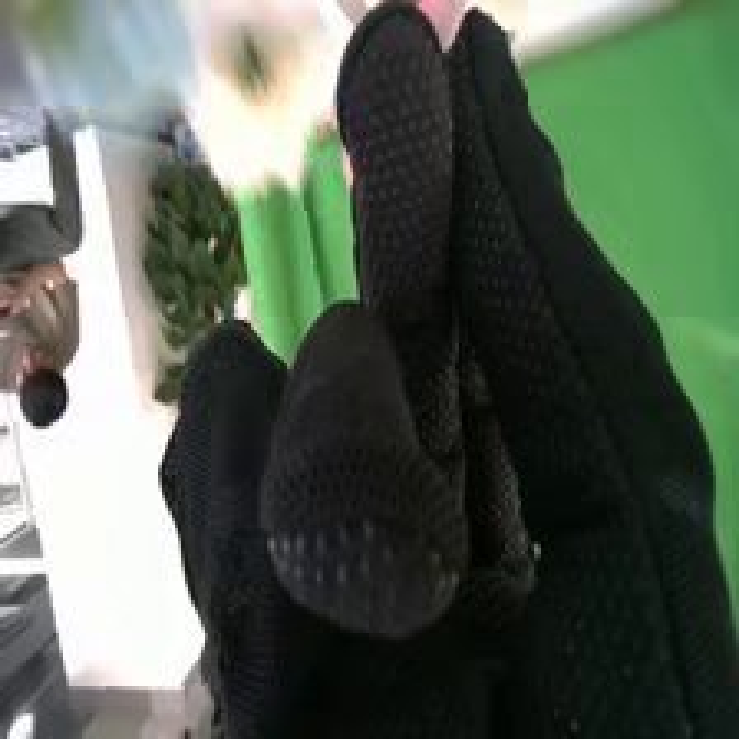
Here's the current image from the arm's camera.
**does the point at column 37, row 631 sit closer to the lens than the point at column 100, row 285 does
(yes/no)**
No.

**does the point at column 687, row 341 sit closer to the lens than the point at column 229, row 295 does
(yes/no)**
Yes.

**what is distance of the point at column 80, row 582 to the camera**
283 centimeters or so.

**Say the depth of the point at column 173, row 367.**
285 centimeters or so.

